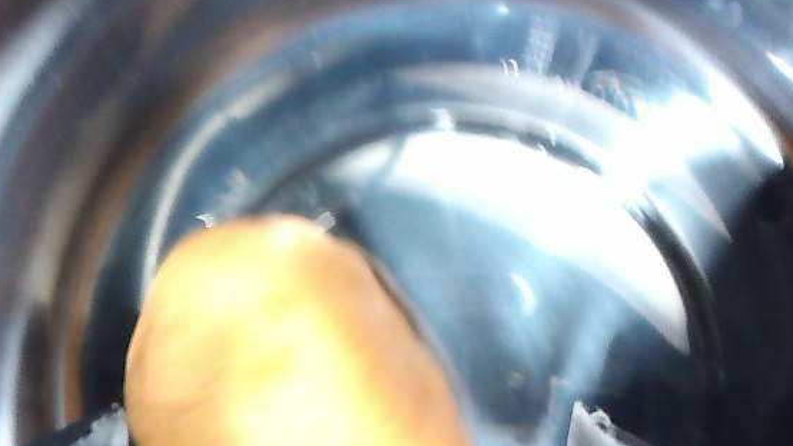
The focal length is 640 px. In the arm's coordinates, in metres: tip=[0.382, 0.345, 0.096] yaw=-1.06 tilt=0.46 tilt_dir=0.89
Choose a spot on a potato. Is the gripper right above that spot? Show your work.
Potato: at (301, 432)
Going straight down, the gripper lands at: (361, 423)
Offset right in the picture ≈ -0.003 m
Offset up in the picture ≈ 0.003 m
Picture right, in the arm's axes = (cos(yaw), sin(yaw)) = (cos(-1.06), sin(-1.06)) = (0.489, -0.872)
Picture up, in the arm's axes = (-sin(yaw), cos(yaw)) = (0.872, 0.489)
Move = offset right · picture right + offset up · picture up = -0.003 · (0.489, -0.872) + 0.003 · (0.872, 0.489) = (0.001, 0.004) m
New position = tip + move = (0.382, 0.345) + (0.001, 0.004) = (0.383, 0.349) m
Length of the move = √(0.001² + 0.004²) = 0.004 m
Lined up (within 0.02 m)? 0.004 < 0.02, so yes
